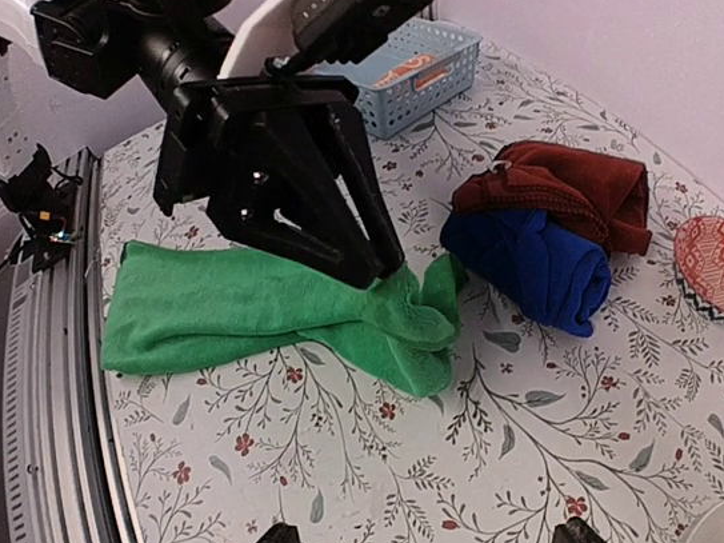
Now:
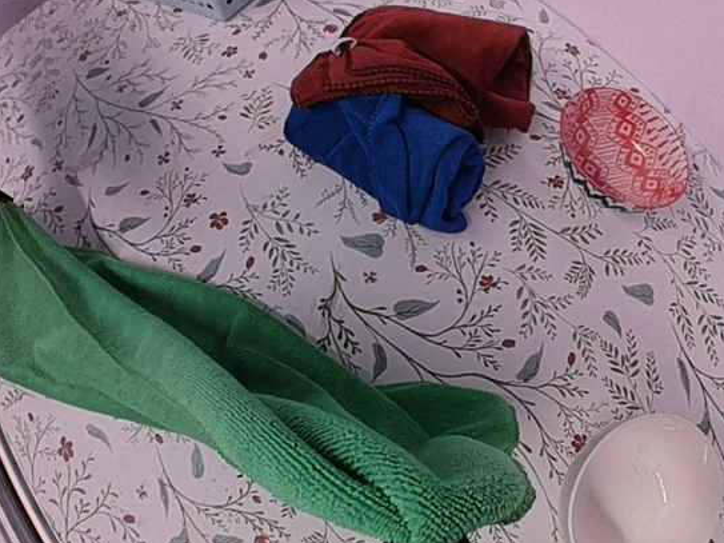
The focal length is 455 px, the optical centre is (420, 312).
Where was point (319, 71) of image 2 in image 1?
[477, 186]
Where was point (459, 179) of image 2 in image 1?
[591, 287]
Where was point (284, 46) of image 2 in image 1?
[438, 167]
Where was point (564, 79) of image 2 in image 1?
[675, 213]
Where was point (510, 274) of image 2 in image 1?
[628, 376]
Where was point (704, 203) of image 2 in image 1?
out of view
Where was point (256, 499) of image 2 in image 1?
out of view
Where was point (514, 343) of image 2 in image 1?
[628, 436]
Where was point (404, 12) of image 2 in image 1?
[545, 146]
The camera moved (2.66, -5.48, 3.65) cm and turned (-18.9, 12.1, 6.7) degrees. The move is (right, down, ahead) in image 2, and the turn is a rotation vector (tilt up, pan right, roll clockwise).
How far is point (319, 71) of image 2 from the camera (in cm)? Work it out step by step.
Match in image 1: (477, 186)
Lens distortion: too large to triangulate
Depth ≈ 28.4 cm
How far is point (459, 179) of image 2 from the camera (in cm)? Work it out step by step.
Match in image 1: (591, 287)
Lens distortion: too large to triangulate
Depth ≈ 30.5 cm
